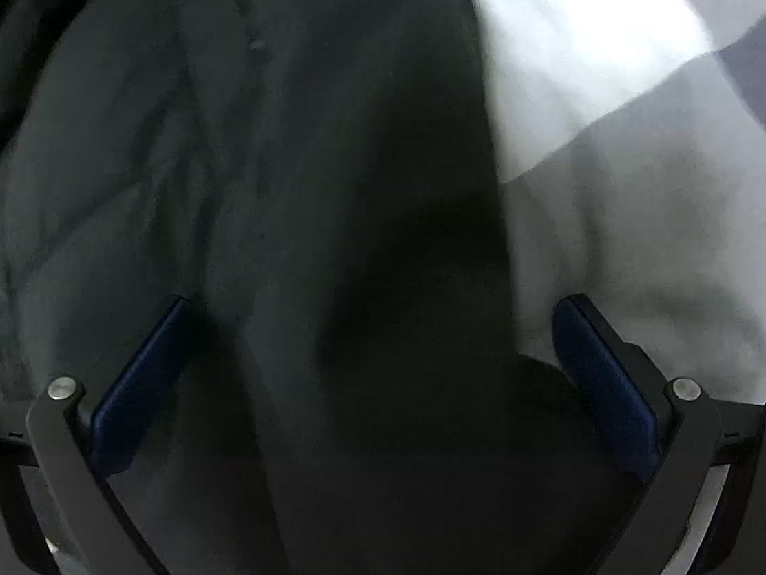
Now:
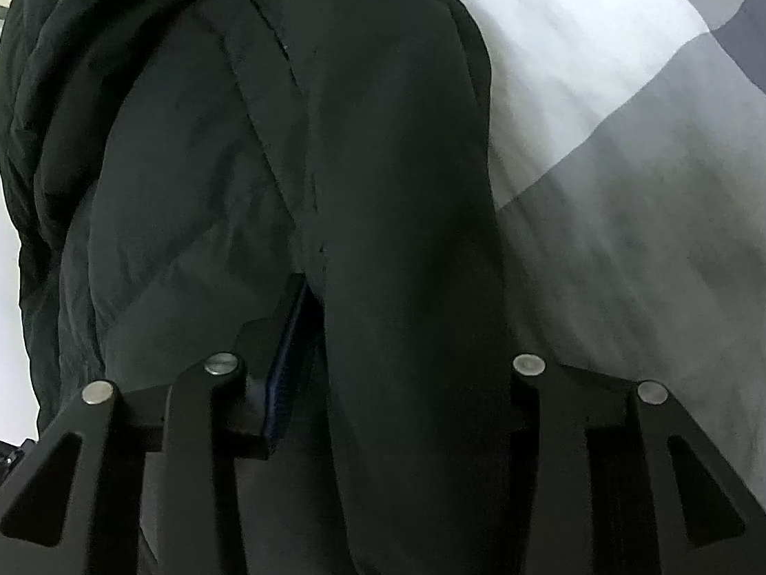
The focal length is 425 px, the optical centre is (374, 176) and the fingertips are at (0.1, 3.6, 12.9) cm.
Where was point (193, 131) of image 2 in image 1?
[127, 77]
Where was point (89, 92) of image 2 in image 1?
[28, 26]
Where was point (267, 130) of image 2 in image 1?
[205, 90]
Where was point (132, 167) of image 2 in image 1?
[56, 115]
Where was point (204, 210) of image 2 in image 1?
[126, 171]
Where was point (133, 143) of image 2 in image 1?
[60, 89]
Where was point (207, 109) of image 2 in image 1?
[141, 58]
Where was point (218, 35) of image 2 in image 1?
out of view
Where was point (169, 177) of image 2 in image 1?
[97, 125]
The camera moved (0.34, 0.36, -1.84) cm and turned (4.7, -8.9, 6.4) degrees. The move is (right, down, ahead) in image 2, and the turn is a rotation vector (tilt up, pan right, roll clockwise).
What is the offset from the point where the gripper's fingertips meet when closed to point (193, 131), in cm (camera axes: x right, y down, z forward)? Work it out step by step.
Match in image 1: (127, 77)
Lens distortion: too large to triangulate
Depth ≈ 18.5 cm
Right of the camera ≈ -8.4 cm
Down from the camera ≈ -2.1 cm
Offset = (right, down, depth) - fingertips = (-8.4, -2.1, 18.5) - (0.1, 3.6, 12.9) = (-8.5, -5.7, 5.6) cm
Between the fingers? no
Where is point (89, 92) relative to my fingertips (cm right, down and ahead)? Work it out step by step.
Match in image 1: (28, 26)
Lens distortion: too large to triangulate
Depth ≈ 26.1 cm
Right of the camera ≈ -21.2 cm
Down from the camera ≈ -6.2 cm
Offset = (right, down, depth) - fingertips = (-21.2, -6.2, 26.1) - (0.1, 3.6, 12.9) = (-21.3, -9.8, 13.2) cm
Between the fingers? no
